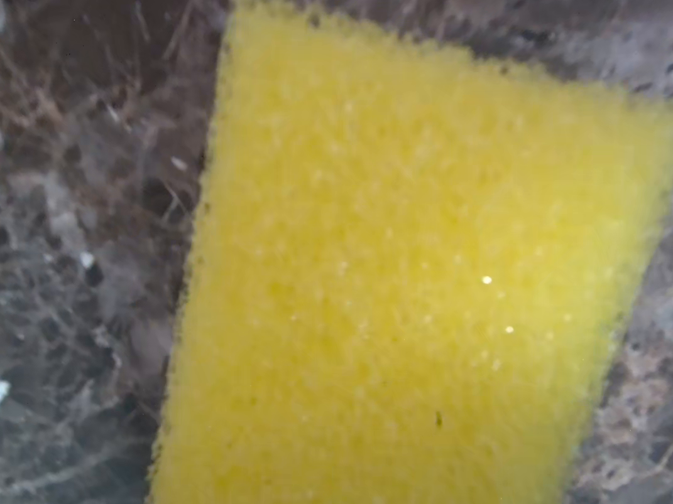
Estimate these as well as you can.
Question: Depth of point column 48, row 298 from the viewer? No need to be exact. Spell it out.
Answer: nine centimetres

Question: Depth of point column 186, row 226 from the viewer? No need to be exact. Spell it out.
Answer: nine centimetres

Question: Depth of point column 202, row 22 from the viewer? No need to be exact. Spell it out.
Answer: nine centimetres

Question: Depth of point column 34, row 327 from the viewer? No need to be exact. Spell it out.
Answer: nine centimetres

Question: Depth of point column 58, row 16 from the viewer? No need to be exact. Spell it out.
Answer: nine centimetres

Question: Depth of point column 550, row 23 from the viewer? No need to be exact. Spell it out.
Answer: eight centimetres

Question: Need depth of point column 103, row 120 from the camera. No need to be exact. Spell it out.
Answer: nine centimetres

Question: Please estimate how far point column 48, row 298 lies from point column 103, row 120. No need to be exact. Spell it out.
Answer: four centimetres

